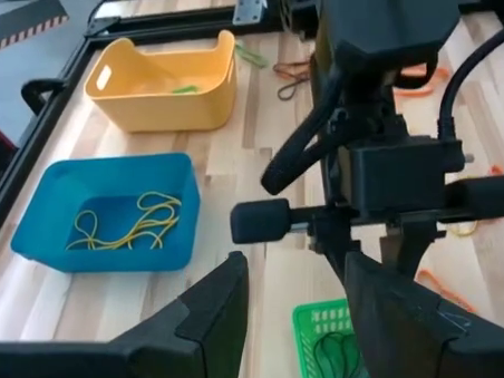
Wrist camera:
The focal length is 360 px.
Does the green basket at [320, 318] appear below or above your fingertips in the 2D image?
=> Below
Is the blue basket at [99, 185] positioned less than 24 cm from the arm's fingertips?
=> No
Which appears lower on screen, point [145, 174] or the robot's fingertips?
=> The robot's fingertips
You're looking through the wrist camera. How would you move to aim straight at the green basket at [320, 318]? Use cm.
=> Right: 3.9 cm and down: 15.0 cm
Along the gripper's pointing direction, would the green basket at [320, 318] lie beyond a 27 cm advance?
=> No
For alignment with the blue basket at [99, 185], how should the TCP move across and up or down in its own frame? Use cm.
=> Left: 22.5 cm and down: 8.1 cm
